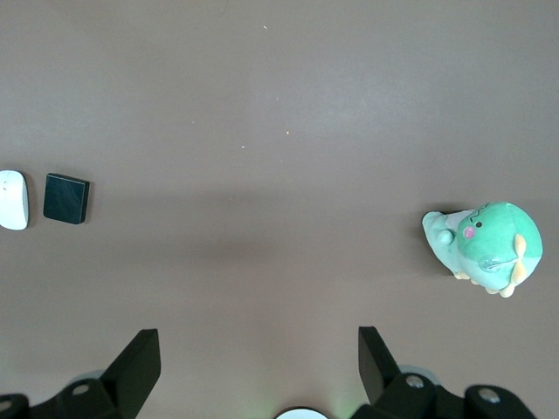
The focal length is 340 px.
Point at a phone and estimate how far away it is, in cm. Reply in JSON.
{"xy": [67, 197], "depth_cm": 61.9}
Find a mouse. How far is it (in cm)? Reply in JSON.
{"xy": [11, 200], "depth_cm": 62.2}
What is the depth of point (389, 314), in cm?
65.4
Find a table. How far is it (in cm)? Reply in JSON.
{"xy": [259, 341], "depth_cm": 68.0}
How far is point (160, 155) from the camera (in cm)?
61.3
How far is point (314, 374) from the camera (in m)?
0.69
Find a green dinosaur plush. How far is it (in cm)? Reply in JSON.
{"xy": [477, 248], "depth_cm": 46.0}
